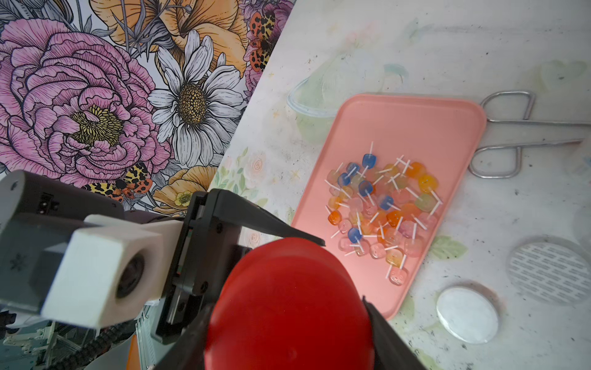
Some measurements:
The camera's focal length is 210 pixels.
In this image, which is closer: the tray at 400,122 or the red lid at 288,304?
It looks like the red lid is nearer.
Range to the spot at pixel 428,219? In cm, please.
Maybe 27.7 cm.
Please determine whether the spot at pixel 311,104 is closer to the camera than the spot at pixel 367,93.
No
